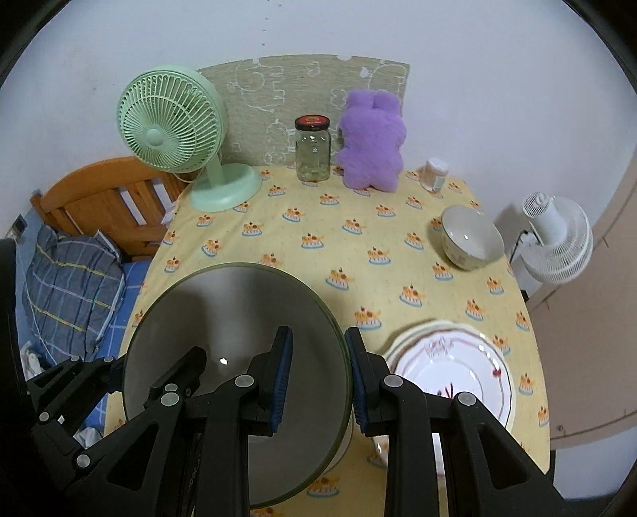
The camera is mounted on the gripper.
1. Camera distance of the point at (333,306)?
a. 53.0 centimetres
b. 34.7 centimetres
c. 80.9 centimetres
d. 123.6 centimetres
b
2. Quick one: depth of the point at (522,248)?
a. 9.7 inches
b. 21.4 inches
b
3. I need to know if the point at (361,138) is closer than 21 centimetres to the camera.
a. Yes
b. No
b
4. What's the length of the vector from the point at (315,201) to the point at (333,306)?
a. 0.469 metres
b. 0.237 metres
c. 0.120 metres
b
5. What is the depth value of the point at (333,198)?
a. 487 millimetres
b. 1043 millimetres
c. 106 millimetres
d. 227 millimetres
a
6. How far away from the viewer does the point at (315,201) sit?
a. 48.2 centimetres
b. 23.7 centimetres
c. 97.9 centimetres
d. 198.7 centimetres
a
